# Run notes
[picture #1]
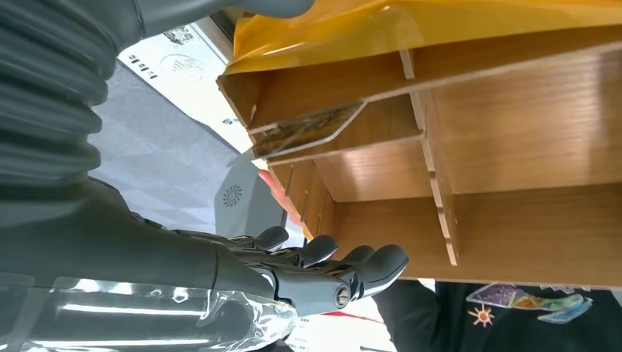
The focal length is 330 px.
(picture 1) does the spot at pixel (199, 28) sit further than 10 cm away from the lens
yep
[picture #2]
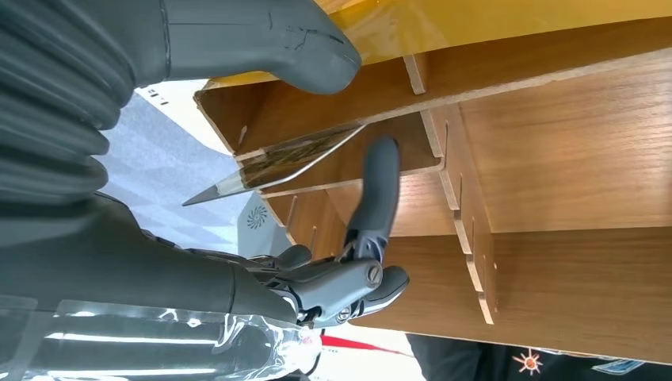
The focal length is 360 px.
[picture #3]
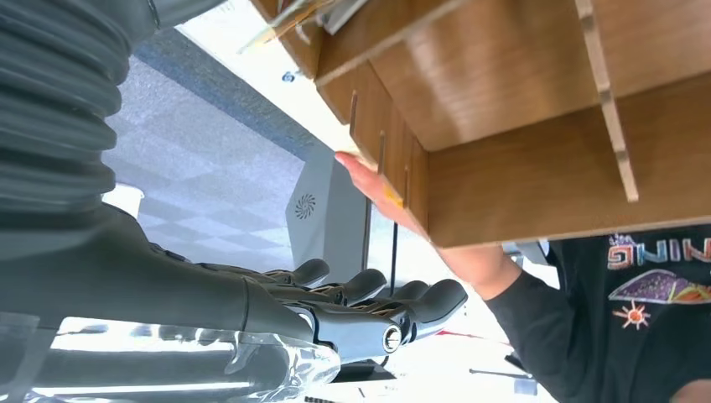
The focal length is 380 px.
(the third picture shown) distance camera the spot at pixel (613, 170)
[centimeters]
16.1 cm or so.
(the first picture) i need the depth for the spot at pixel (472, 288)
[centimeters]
About 67.9 cm from the camera.
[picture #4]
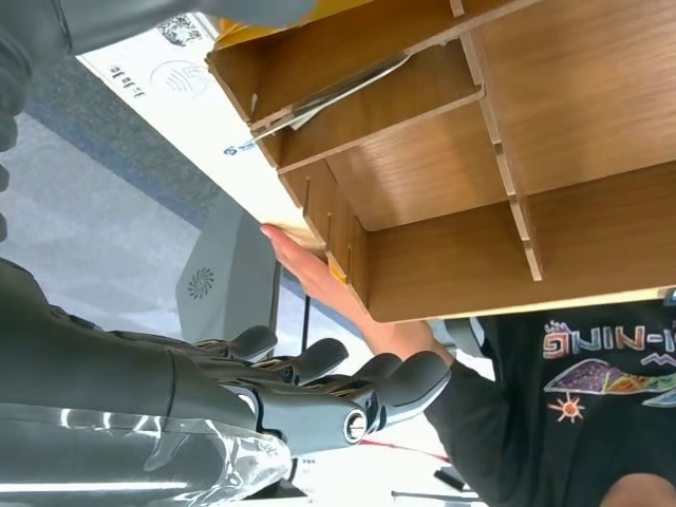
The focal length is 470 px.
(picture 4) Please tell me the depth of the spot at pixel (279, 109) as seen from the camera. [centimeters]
Looks like 19.8 cm.
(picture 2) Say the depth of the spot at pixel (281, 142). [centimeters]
Looks like 15.2 cm.
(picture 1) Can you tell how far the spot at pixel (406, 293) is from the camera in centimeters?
Looks like 70.1 cm.
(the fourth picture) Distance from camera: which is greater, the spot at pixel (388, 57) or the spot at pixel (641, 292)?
The spot at pixel (641, 292) lies farther out.
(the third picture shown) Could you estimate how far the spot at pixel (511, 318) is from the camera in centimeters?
Roughly 64.3 cm from the viewpoint.
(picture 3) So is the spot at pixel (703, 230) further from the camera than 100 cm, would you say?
nope
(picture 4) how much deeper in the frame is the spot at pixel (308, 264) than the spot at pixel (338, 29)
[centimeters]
Close to 26.3 cm.
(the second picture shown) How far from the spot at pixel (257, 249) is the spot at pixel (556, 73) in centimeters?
Looks like 115.8 cm.
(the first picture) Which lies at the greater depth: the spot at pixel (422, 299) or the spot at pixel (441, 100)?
The spot at pixel (422, 299) is further.
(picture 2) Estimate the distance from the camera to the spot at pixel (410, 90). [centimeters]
12.3 cm.
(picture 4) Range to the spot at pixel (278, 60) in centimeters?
That's 21.4 cm.
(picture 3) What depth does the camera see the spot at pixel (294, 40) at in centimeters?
About 14.8 cm.
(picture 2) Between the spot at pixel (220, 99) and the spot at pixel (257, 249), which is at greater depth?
The spot at pixel (257, 249) is further.
